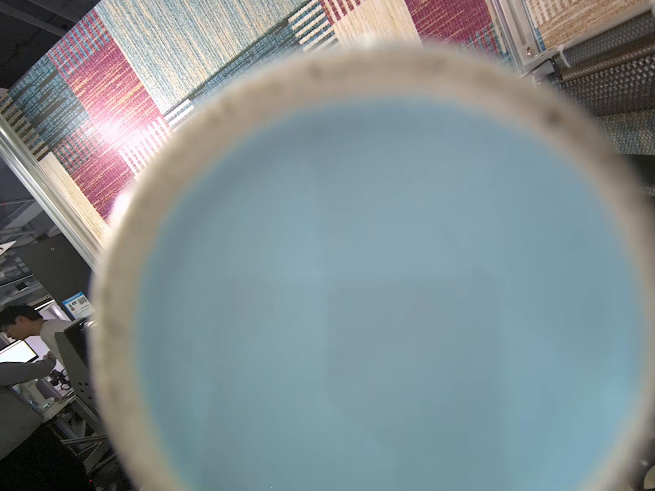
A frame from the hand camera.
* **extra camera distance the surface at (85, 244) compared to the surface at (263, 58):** 4.1 in
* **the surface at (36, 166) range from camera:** 25.4 in
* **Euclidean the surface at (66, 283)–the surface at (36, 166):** 10.6 in
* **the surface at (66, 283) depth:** 28.2 in
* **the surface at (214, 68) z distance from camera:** 22.6 in
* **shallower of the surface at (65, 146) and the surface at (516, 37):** the surface at (516, 37)
